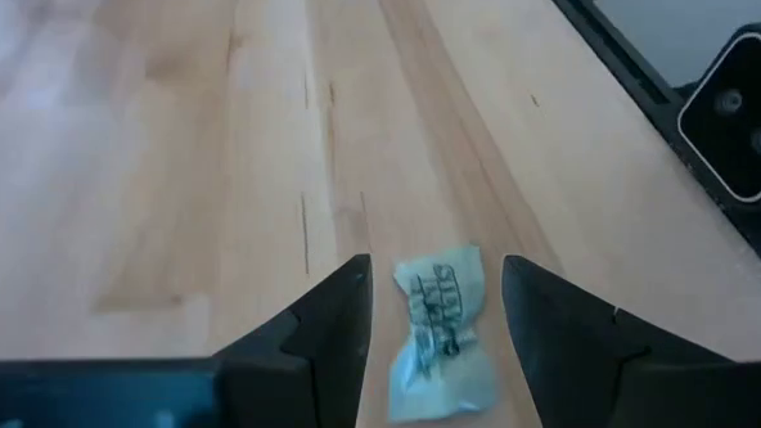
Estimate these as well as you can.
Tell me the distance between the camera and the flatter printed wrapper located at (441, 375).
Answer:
The camera is 11.9 cm from the flatter printed wrapper located at (441, 375).
